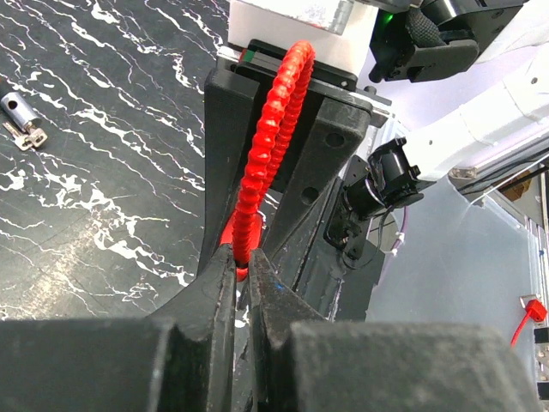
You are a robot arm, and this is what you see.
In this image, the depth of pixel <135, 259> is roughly 412 millimeters.
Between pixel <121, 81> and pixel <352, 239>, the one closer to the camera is pixel <121, 81>.
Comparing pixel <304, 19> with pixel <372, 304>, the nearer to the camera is pixel <304, 19>.
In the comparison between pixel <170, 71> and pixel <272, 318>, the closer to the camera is pixel <272, 318>.
